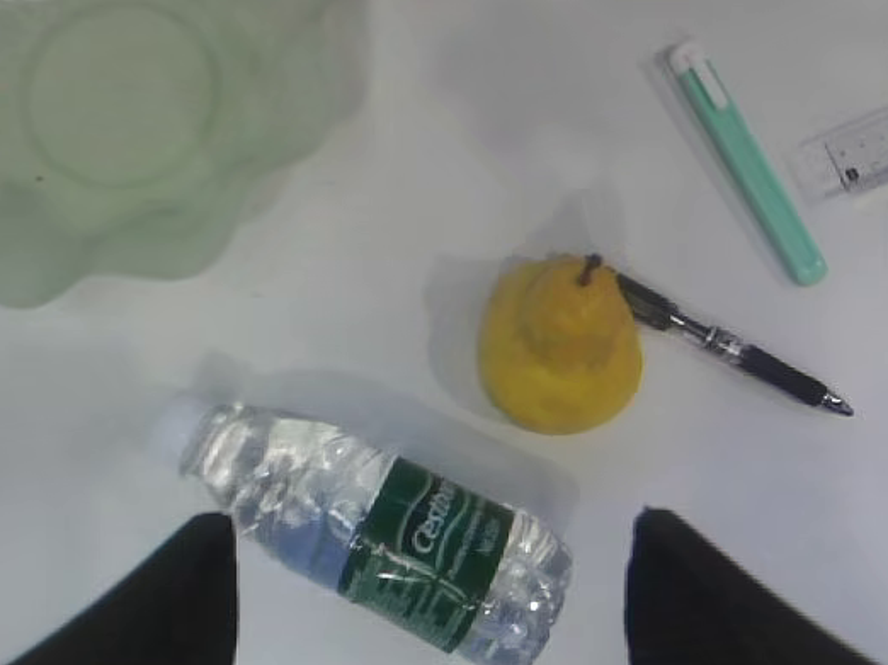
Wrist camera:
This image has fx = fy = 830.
Relative to the camera, the bottle located at (460,567) sits at a depth of 0.312 metres.
In the real world, the longest dimension of the bottle located at (460,567) is about 0.189 metres.
Width-wise, the bottle located at (460,567) comes in at 0.057 metres.
